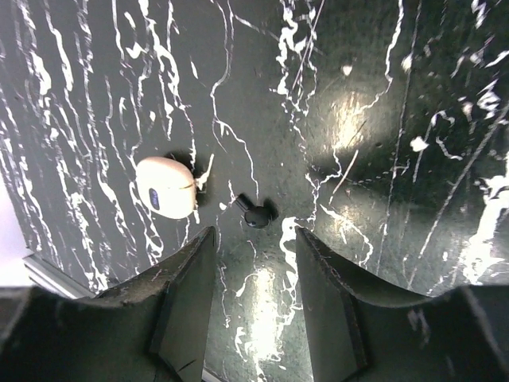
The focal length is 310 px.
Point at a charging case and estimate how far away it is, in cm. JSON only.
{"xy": [165, 182], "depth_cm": 22.4}
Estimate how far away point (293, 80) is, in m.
0.167
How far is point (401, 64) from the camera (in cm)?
13.6
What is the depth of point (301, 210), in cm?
19.1
